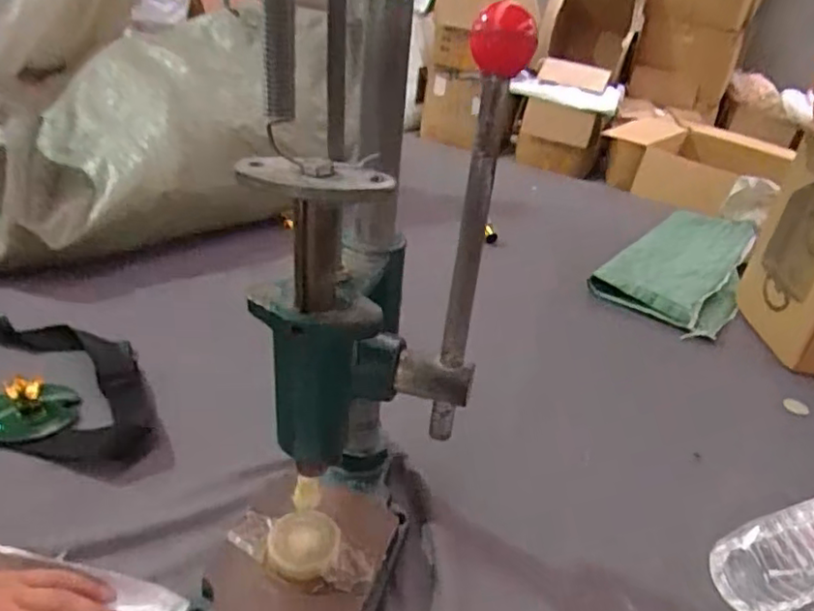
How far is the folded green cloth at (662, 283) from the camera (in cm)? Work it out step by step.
Edge pixels: (590, 275), (736, 313)
Real size ≈ 22.8 cm
Size in the image = √((736 − 590)² + (313 − 275)²) = 151 px
Focal length ≈ 630 px
Depth = focal length × real size ÷ size in the image = 630 × 22.8 ÷ 151 = 95.1 cm
